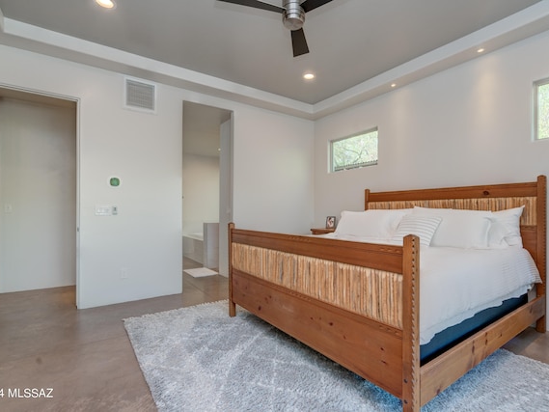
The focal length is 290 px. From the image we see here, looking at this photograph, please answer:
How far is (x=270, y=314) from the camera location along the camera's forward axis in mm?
2383

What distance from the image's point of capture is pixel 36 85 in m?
3.06

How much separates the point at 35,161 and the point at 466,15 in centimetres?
533

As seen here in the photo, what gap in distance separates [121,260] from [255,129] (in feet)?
8.51

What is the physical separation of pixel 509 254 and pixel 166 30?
3583 millimetres

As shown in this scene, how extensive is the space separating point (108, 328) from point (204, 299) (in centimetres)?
109

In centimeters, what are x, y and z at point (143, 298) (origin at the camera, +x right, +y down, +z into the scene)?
(-160, 113, 360)

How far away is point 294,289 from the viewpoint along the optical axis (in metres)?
2.10

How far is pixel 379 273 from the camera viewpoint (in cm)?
148

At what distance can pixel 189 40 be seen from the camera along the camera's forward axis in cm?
299

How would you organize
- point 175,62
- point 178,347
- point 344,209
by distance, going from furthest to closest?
1. point 344,209
2. point 175,62
3. point 178,347

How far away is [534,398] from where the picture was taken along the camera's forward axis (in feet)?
5.33

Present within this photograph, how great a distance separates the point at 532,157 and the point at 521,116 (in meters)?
0.41

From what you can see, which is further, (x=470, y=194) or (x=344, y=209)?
(x=344, y=209)

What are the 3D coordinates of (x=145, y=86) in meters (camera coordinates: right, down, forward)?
(-1.59, -1.48, 3.63)

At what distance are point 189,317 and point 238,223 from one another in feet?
5.62

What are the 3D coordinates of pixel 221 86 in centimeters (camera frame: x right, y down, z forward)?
(-70, -159, 390)

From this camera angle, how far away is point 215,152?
25.0 feet

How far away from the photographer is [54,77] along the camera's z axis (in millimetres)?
3141

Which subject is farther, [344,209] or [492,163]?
[344,209]

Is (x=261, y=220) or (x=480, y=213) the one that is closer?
(x=480, y=213)

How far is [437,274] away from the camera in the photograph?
1524 millimetres

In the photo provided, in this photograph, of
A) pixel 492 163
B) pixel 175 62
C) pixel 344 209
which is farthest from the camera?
pixel 344 209
